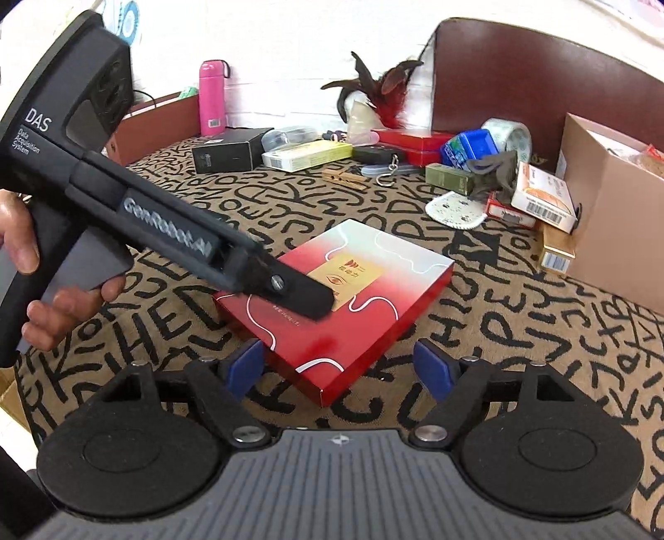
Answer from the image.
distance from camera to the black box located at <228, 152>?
39.7 centimetres

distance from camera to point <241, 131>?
44.9 centimetres

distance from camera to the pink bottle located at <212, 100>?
61.3 centimetres

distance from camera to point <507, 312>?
19.2 centimetres

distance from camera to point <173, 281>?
22.2 centimetres

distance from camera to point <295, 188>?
35.6 centimetres

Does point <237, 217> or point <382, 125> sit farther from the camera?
Point <382, 125>

